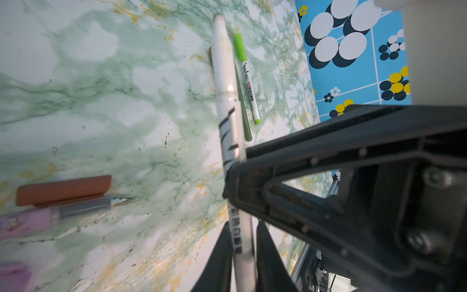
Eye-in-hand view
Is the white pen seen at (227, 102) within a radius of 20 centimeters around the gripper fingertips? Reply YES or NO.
YES

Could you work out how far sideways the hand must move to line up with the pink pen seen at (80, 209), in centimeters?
left 10.8 centimeters

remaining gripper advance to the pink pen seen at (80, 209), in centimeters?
around 1.6 centimeters

